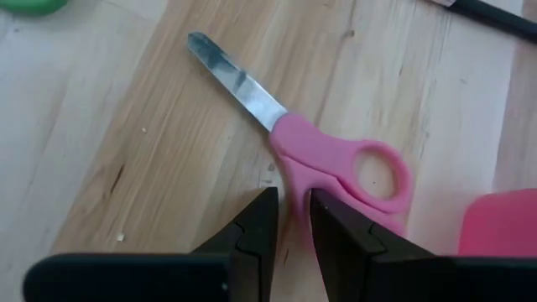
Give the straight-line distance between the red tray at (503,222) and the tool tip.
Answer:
75 millimeters.
